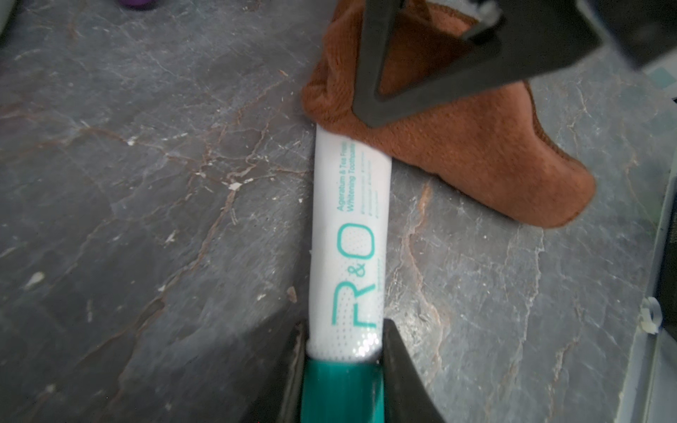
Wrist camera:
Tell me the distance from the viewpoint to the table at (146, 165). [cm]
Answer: About 10.5 centimetres.
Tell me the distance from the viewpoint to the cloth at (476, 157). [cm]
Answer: About 11.6 centimetres.
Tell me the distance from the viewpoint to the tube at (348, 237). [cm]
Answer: About 9.0 centimetres.
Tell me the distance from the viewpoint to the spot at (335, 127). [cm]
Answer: About 11.4 centimetres.
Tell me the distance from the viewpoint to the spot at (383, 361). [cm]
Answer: About 8.0 centimetres.
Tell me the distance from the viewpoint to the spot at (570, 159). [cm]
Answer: About 12.8 centimetres.
